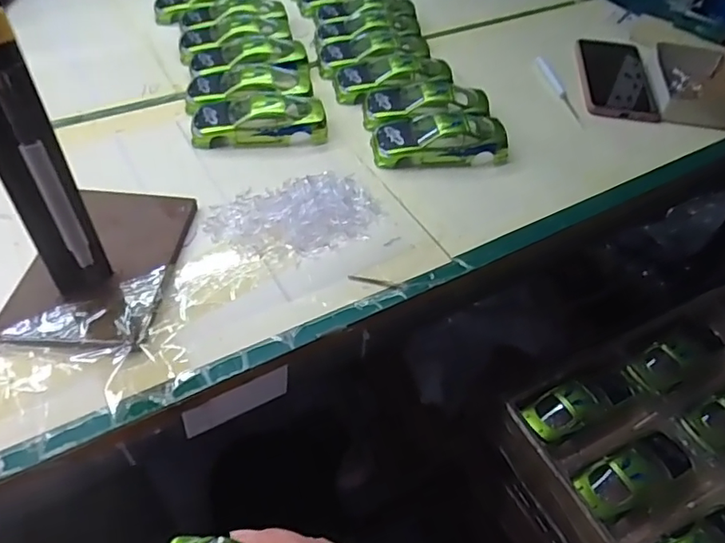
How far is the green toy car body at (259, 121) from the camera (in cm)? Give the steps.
Endpoints: (191, 123), (326, 118)
Actual span ≈ 13.4 cm
Apparent span = √((326 - 191)² + (123 - 118)²) = 135 px
Focal length ≈ 550 px
Depth = focal length · actual span / apparent span = 550 · 13.4 / 135 = 54.6 cm
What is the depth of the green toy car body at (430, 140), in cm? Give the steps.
Endpoints: (370, 143), (507, 138)
Actual span ≈ 13.5 cm
Apparent span = √((507 - 370)² + (143 - 138)²) = 137 px
Depth = focal length · actual span / apparent span = 550 · 13.5 / 137 = 54.2 cm
